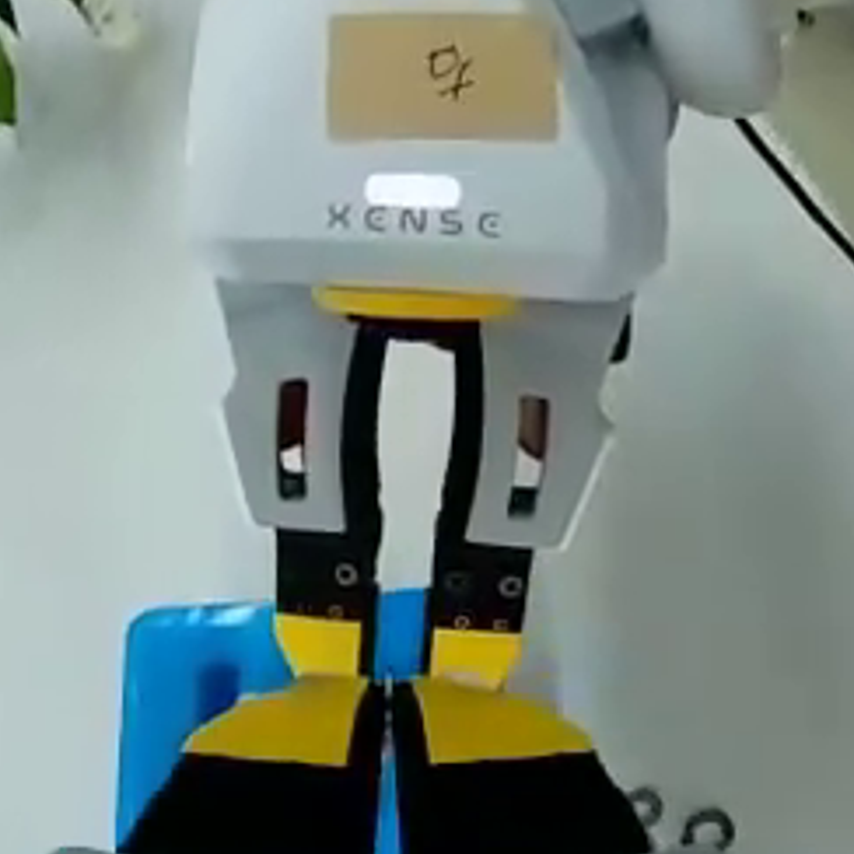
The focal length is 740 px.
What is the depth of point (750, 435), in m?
0.297
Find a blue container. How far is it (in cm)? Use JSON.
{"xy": [194, 656], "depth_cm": 24.8}
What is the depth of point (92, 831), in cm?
22.7
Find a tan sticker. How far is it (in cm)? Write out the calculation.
Location: (425, 71)
Opposite edges: (330, 78), (558, 78)
Size in pixels = 558 − 330 = 228 px
Actual size ≈ 2.5 cm
Depth = focal length × actual size / size in pixels = 740 × 2.5 / 228 = 8.1 cm
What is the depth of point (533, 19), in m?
0.075
